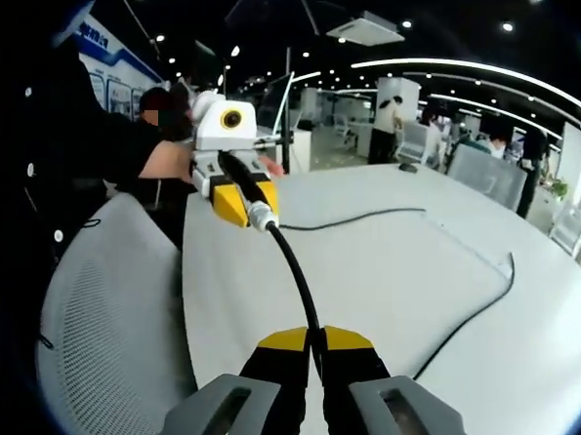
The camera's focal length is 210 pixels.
[request] is the gland at 264,217 behind the surface at 283,312 depth-wise
[reply] no
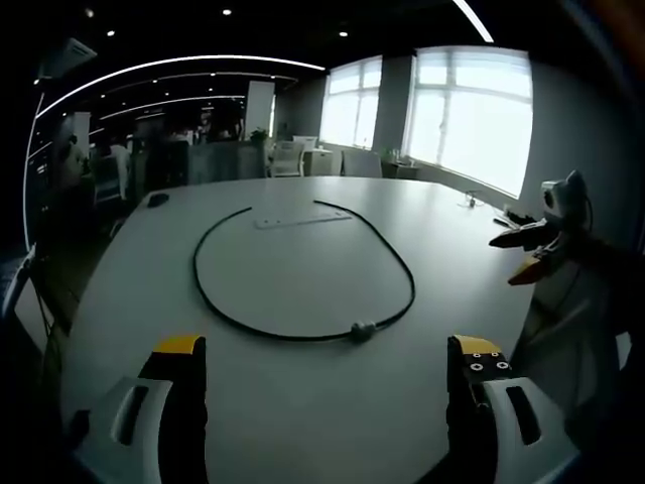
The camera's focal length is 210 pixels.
[request] is the power strip at 287,221 behind the surface at 407,371 depth-wise
[reply] yes
